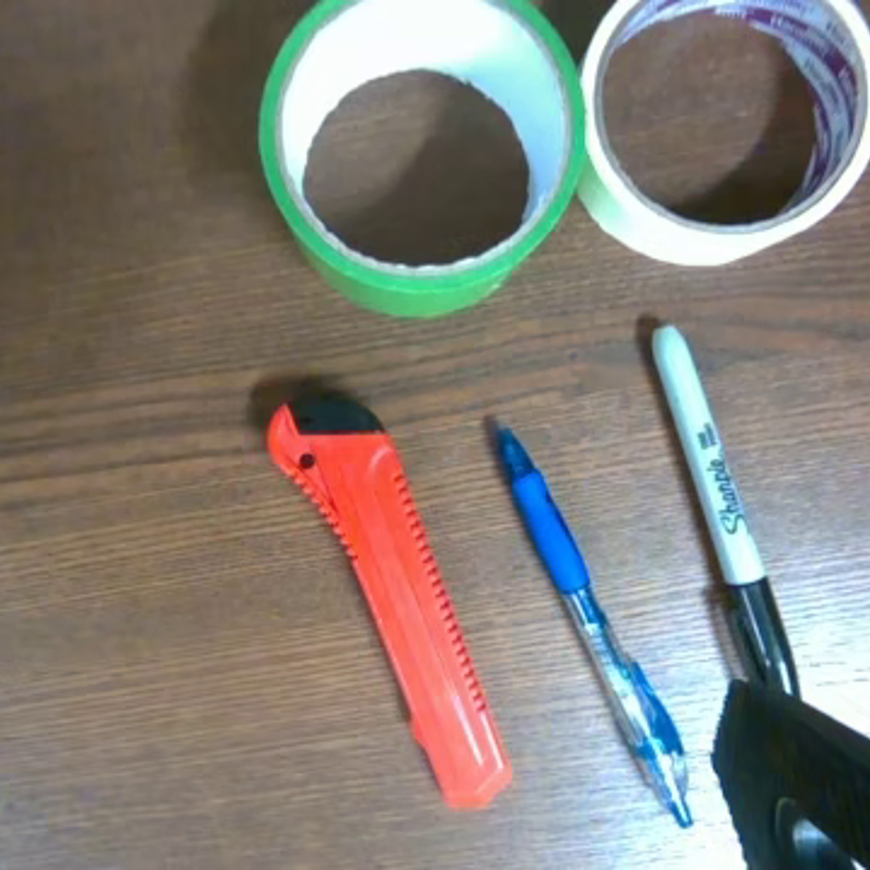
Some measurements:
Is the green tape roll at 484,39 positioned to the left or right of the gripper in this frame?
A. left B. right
B. right
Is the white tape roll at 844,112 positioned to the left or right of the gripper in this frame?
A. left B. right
B. right
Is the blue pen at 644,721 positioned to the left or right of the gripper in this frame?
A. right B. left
A. right
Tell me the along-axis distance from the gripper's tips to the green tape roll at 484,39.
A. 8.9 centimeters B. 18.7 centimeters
B. 18.7 centimeters
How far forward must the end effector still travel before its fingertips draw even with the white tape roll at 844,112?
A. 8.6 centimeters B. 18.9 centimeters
B. 18.9 centimeters
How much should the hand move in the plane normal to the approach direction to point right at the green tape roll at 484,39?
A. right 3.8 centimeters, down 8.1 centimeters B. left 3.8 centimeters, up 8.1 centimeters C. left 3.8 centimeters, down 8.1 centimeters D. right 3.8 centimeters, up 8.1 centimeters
D. right 3.8 centimeters, up 8.1 centimeters
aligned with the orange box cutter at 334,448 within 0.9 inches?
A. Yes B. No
B. No
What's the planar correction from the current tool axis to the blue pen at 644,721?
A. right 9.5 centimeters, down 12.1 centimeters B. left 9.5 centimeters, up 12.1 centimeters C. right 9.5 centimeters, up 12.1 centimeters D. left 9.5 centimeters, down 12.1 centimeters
A. right 9.5 centimeters, down 12.1 centimeters
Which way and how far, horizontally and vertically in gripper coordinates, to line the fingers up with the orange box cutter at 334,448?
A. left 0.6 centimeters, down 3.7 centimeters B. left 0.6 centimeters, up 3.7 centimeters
A. left 0.6 centimeters, down 3.7 centimeters
